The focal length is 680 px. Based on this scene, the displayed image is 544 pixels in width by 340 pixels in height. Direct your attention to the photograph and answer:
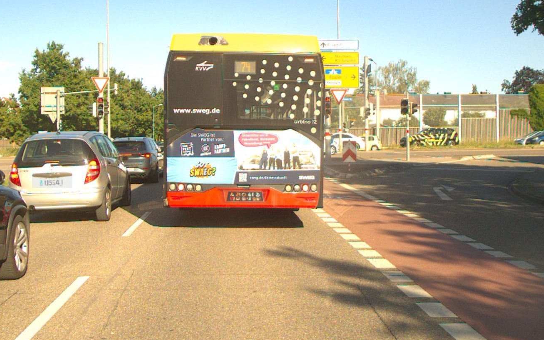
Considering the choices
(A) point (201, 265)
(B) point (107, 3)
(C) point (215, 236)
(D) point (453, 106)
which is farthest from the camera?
(D) point (453, 106)

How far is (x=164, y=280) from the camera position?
7270 millimetres

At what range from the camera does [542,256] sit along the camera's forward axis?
8.98m

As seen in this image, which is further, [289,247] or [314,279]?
[289,247]

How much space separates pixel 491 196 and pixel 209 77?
10.0m

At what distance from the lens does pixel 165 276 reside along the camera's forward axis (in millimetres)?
7355

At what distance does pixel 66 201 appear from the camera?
38.0 feet

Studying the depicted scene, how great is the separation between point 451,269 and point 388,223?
161 inches

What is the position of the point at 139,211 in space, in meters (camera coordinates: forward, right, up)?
(13.45, -2.64, -0.80)

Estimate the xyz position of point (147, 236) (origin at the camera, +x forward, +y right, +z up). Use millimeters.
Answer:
(10091, -1860, -952)

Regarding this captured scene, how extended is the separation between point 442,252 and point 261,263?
101 inches

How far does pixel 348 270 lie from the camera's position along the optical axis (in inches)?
308

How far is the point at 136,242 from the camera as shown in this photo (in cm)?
959

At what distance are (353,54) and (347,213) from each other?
19.9 m

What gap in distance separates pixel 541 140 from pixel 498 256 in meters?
49.5

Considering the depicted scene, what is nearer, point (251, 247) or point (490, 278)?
point (490, 278)

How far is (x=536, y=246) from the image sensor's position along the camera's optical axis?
386 inches

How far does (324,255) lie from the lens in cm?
889

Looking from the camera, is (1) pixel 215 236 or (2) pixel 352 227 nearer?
(1) pixel 215 236

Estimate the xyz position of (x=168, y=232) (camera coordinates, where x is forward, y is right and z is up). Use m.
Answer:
(10.65, -1.64, -0.94)

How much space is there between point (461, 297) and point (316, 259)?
2311mm

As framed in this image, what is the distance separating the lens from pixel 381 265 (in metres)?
8.23

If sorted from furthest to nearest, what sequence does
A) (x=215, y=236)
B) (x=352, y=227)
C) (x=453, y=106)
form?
1. (x=453, y=106)
2. (x=352, y=227)
3. (x=215, y=236)
